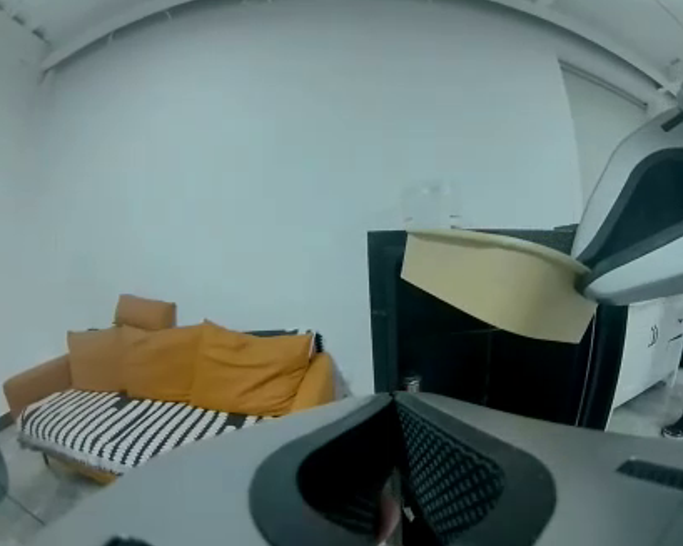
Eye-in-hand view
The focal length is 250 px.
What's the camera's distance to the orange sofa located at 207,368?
Maybe 100.2 cm.
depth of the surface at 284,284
I'd say 120.6 cm.
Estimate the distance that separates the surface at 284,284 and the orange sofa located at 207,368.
50.4 cm
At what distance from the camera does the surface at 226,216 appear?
118.5 cm.
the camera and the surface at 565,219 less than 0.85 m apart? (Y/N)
N
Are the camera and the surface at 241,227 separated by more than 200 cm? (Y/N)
N
